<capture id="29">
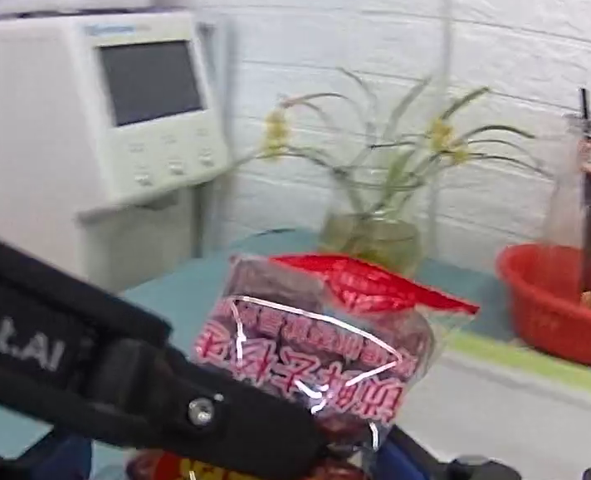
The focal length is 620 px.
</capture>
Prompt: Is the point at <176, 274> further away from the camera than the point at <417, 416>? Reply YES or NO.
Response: YES

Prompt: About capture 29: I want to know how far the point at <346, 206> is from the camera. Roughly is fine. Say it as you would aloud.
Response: sixty-three centimetres

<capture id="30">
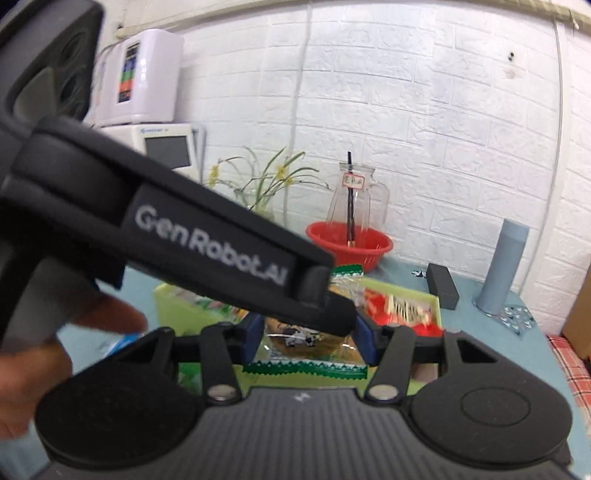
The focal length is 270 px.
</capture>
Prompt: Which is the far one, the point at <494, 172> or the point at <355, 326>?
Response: the point at <494, 172>

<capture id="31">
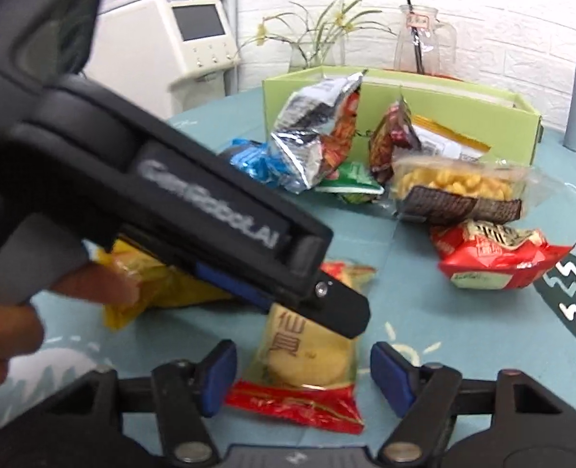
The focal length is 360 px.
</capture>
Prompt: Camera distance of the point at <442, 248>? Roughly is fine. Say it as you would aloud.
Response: twenty-one centimetres

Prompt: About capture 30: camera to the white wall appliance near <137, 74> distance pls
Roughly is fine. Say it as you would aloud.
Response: fifty-three centimetres

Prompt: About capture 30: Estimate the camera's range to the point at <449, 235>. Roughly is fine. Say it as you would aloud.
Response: fifty-nine centimetres

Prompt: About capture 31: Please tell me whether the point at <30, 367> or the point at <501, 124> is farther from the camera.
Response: the point at <501, 124>

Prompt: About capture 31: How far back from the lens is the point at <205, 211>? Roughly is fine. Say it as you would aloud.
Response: seven centimetres

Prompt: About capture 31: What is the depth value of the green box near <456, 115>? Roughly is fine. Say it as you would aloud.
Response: twenty-nine centimetres

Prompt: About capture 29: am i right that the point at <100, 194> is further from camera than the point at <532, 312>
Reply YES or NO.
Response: YES

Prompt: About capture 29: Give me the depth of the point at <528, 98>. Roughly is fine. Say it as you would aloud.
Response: sixty-three centimetres

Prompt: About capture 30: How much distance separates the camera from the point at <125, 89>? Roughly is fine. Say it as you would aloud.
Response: fifty-six centimetres

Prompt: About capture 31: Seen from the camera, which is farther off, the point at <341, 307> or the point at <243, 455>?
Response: the point at <341, 307>

